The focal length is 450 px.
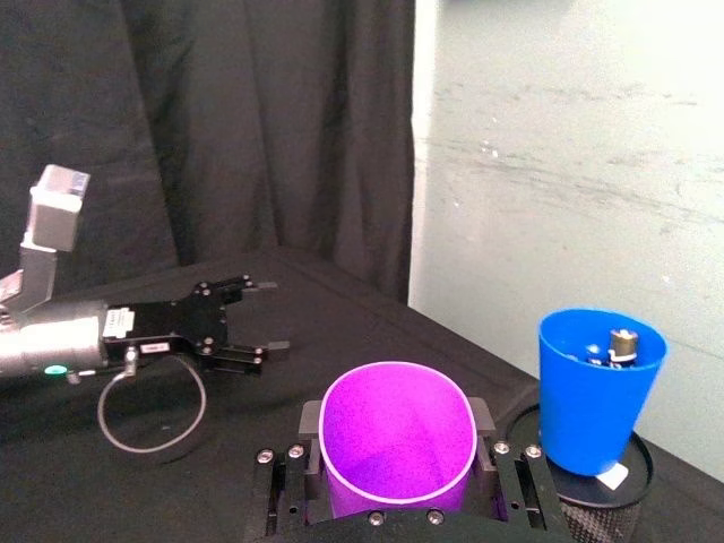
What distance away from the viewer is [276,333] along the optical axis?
0.600 metres

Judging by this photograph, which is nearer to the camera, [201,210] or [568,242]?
[568,242]

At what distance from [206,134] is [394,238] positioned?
0.437 meters

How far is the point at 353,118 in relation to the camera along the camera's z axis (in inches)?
34.85

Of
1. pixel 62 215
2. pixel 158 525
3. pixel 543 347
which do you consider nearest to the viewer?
pixel 543 347

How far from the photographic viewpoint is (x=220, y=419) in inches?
17.56

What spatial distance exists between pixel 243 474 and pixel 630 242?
61.5cm

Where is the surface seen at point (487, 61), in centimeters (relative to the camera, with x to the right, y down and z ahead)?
(22.2, -37.1, 78.0)

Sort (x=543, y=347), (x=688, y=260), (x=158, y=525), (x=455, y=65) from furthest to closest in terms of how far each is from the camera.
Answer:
(x=455, y=65)
(x=688, y=260)
(x=158, y=525)
(x=543, y=347)

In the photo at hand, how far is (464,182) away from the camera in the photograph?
0.893 m

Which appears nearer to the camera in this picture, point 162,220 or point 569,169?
point 569,169

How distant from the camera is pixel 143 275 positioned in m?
0.785

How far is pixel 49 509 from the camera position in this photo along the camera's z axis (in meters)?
0.353

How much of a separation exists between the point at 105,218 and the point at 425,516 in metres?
0.776

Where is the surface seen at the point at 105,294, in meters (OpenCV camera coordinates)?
(-0.417, 0.037, 0.722)

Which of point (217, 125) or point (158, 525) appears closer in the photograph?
point (158, 525)

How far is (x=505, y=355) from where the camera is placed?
91.9 centimetres

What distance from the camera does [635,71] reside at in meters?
0.599

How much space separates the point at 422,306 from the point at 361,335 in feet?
1.730

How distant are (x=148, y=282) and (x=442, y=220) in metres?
0.594

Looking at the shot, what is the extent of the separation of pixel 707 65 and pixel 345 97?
564 millimetres

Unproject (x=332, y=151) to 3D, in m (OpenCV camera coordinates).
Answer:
(-0.058, -0.243, 0.893)

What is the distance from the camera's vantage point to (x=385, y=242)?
0.991m
